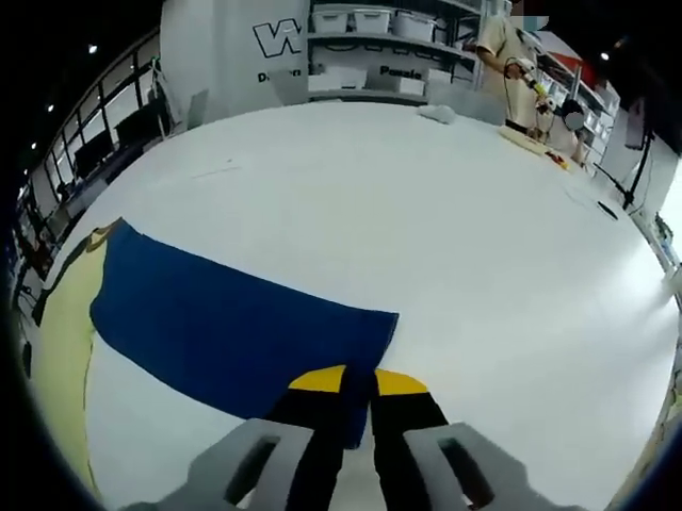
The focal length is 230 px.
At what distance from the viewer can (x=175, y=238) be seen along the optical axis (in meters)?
0.191

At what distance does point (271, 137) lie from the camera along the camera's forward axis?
392mm

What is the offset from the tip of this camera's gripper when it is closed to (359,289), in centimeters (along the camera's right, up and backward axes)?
(-0.7, 4.0, -3.0)

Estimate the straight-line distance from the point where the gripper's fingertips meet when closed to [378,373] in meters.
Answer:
0.028

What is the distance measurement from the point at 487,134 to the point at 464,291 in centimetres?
67.3

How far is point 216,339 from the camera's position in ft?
0.396

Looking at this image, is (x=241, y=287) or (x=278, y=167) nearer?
(x=241, y=287)

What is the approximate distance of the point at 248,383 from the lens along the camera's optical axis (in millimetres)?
106

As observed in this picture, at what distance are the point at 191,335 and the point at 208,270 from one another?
2.19 inches

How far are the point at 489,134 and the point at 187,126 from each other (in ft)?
7.880

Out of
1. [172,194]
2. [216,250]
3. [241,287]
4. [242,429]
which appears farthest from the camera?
[172,194]

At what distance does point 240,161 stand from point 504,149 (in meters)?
0.628

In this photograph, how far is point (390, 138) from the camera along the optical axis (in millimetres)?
376

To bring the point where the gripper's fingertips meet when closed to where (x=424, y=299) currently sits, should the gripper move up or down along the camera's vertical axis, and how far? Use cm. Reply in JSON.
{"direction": "up", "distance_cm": 3.2}

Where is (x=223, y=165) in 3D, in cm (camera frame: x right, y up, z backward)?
(-22.1, 17.3, -30.8)

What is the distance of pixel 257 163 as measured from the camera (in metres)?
0.300

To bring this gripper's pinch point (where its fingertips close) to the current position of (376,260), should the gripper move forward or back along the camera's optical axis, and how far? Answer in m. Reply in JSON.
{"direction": "forward", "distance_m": 0.047}

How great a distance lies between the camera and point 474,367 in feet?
0.388

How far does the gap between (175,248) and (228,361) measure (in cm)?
13.5

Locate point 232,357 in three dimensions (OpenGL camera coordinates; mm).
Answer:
(-73, -55, -115)

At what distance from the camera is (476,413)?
0.099 meters

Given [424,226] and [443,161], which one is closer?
[424,226]

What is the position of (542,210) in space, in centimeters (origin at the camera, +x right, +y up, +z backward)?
(30.1, 9.0, -25.4)

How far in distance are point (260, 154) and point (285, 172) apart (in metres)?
0.105

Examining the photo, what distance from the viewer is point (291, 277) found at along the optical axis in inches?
6.39

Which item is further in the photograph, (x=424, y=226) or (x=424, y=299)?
(x=424, y=226)

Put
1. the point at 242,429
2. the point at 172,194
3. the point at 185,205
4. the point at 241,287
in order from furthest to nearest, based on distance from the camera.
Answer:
the point at 172,194, the point at 185,205, the point at 241,287, the point at 242,429
